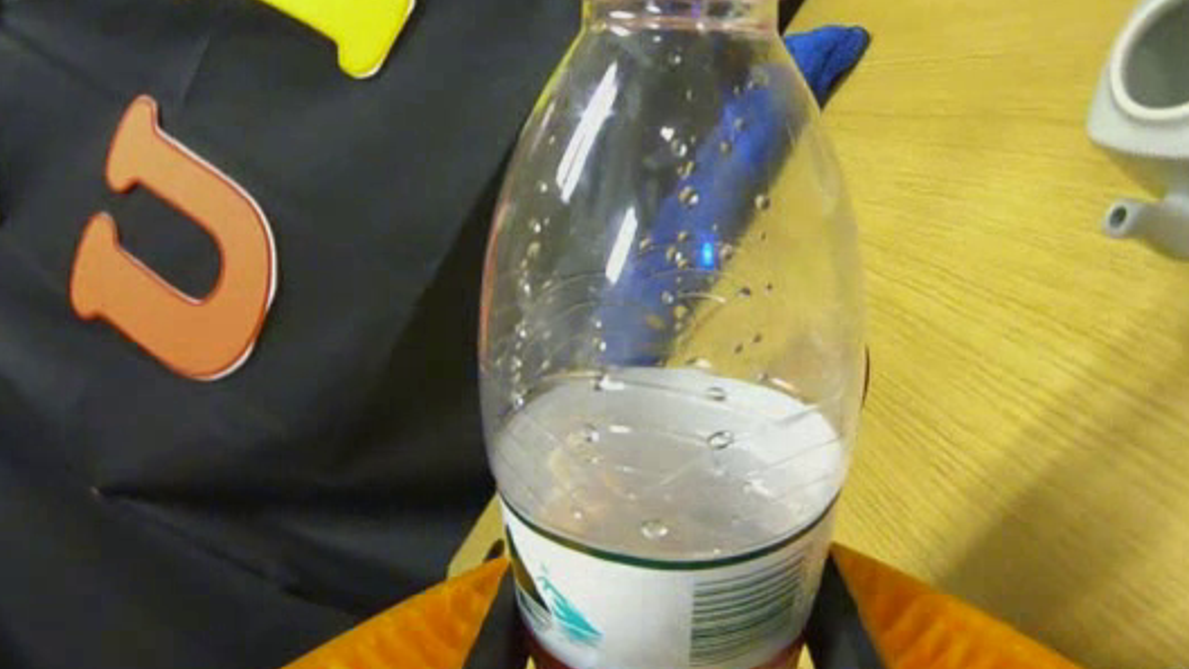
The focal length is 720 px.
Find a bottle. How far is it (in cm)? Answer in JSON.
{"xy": [672, 316], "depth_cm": 8.7}
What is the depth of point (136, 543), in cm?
63.2
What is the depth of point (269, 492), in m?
0.70
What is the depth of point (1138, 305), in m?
0.17
